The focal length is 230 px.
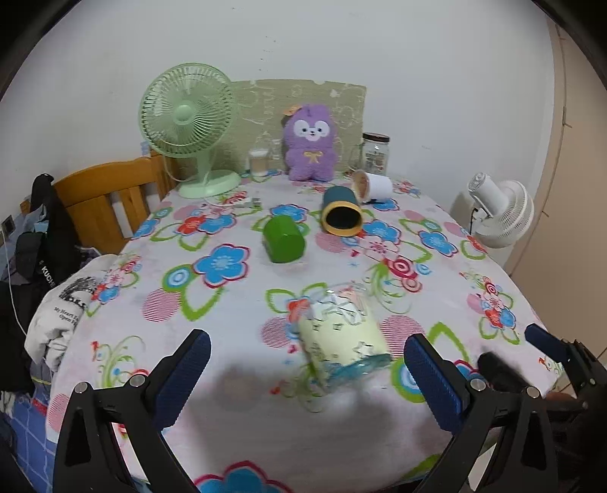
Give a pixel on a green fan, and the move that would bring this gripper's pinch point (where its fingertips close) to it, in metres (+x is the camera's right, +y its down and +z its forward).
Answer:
(188, 129), offset (-0.237, -0.308, 0.239)

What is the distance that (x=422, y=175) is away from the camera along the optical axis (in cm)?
71.2

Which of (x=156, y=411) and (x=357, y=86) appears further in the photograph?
(x=357, y=86)

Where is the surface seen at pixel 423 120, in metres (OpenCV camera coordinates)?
(0.383, -0.471, 0.585)

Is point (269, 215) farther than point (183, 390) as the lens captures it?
Yes

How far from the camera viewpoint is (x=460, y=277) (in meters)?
0.307

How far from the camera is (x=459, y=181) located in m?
0.732

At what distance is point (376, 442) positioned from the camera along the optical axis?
144 millimetres

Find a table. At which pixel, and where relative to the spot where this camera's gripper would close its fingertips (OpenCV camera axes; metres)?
(228,417), offset (-0.066, 0.095, 0.029)

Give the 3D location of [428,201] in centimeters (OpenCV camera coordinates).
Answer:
(32.0, -16.5, 53.6)

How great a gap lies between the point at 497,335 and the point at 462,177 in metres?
0.759

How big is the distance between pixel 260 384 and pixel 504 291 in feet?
1.270

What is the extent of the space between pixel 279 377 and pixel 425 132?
2.633ft

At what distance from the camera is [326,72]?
1.585ft

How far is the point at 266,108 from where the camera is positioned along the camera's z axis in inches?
21.17

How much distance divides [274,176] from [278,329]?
49.0cm

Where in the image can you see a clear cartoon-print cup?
(343,336)

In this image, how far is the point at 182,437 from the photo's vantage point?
137 mm

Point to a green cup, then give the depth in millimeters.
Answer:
(285, 241), 299 millimeters

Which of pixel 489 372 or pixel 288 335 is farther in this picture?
pixel 288 335

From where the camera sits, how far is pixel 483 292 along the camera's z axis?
0.280 meters
